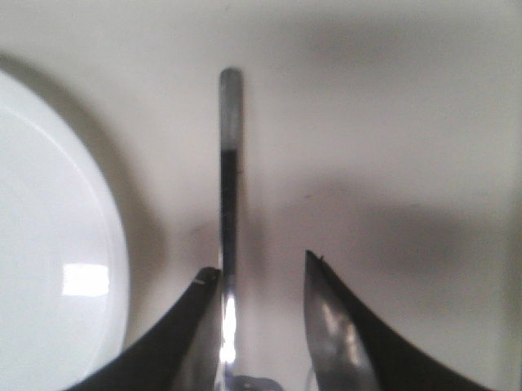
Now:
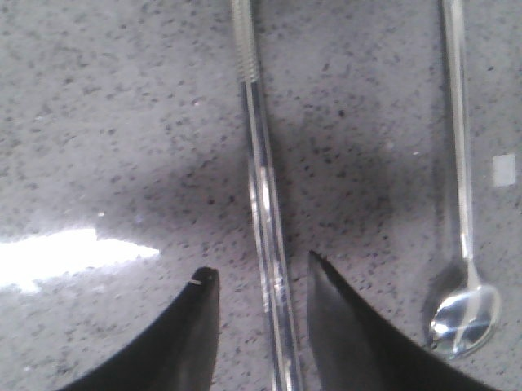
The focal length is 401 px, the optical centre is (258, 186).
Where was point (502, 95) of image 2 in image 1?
out of view
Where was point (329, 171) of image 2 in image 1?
out of view
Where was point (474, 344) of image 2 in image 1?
out of view
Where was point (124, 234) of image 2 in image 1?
out of view
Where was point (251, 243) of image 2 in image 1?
out of view
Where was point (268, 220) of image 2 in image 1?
out of view
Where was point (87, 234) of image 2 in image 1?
out of view
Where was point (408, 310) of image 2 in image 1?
out of view
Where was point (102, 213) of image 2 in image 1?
out of view
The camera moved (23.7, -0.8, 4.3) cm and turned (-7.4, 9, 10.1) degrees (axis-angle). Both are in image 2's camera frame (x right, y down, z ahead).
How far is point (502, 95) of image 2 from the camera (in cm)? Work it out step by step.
In image 1: out of view, so can't triangulate
Depth ≈ 18.4 cm
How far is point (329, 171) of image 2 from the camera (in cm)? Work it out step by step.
In image 1: out of view, so can't triangulate
Depth ≈ 17.6 cm
